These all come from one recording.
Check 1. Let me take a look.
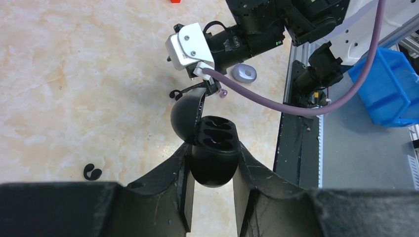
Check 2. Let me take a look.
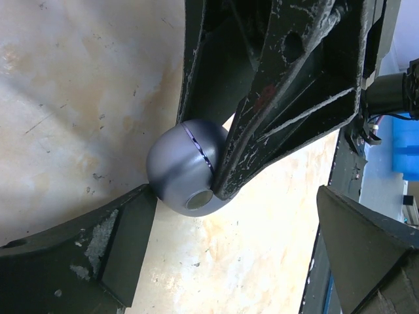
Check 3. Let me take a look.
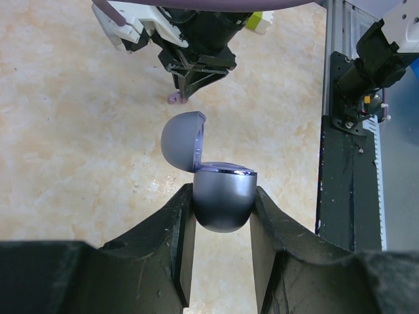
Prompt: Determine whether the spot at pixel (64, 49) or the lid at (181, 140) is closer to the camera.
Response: The lid at (181, 140).

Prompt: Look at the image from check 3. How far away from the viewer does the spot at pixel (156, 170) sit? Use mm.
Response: Around 375 mm.

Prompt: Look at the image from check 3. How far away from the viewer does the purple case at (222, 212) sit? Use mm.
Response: Around 112 mm.

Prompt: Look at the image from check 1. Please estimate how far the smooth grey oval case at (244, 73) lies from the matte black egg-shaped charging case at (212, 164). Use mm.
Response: Around 447 mm.

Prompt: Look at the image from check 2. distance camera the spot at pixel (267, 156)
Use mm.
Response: Around 135 mm.

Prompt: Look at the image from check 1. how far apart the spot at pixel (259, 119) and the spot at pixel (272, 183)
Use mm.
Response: Around 446 mm.

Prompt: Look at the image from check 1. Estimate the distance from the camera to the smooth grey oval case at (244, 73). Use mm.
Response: Around 520 mm.

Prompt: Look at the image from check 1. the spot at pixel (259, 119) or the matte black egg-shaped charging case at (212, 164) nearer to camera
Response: The matte black egg-shaped charging case at (212, 164).

